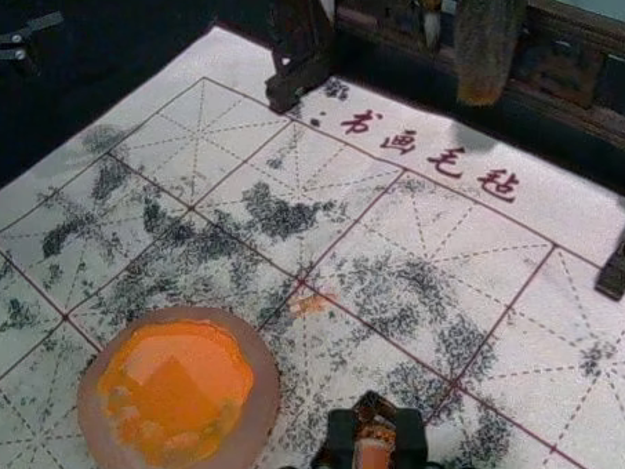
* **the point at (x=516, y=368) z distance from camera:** 24.7 centimeters
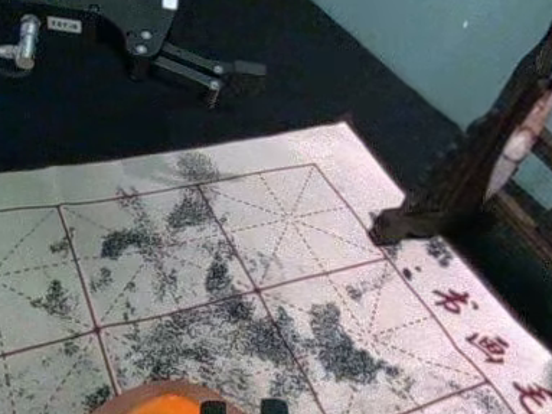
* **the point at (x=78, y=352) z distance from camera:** 28.6 centimeters
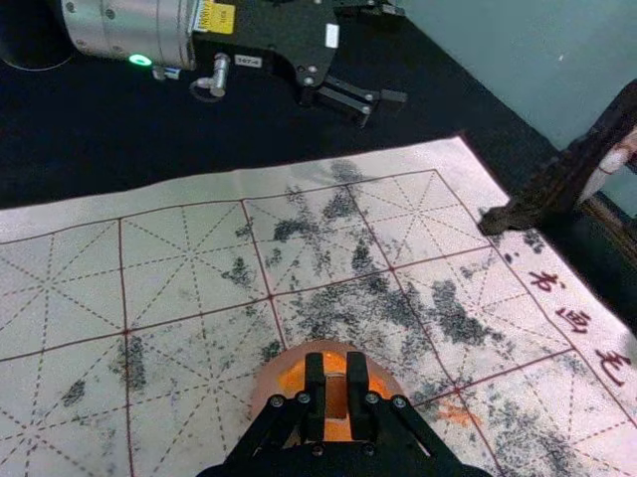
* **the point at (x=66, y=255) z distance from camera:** 28.8 centimeters
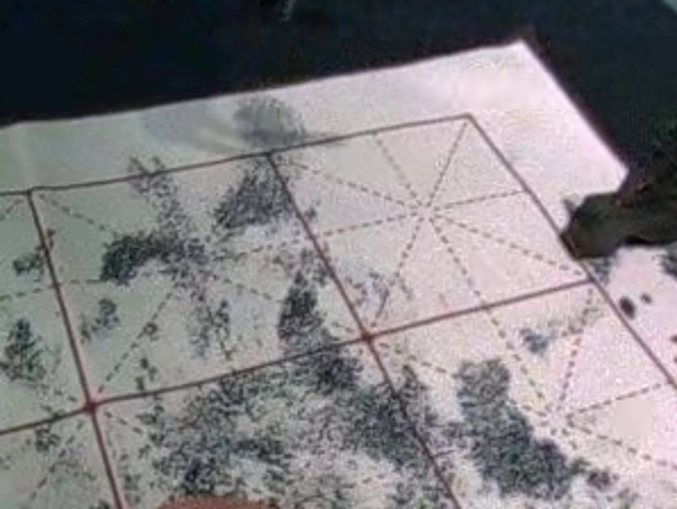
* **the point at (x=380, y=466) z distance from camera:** 28.3 centimeters
